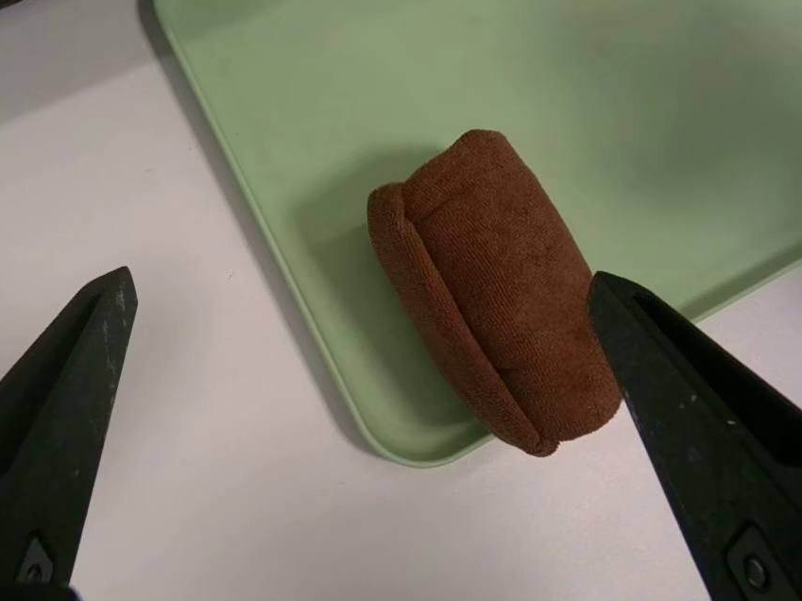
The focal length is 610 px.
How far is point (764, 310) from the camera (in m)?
0.318
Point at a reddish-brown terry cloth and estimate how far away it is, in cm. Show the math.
Position in the image: (481, 258)
Edge pixels: (428, 162), (577, 436)
Span in the image = √((577 - 428)² + (436 - 162)²) = 312 px
Real span ≈ 12.0 cm
Depth = focal length · real span / span in the image = 610 · 12.0 / 312 = 23.5 cm
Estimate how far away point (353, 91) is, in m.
0.296
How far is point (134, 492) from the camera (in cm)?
26.5
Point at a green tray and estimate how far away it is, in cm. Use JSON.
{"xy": [699, 97], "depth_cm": 32.3}
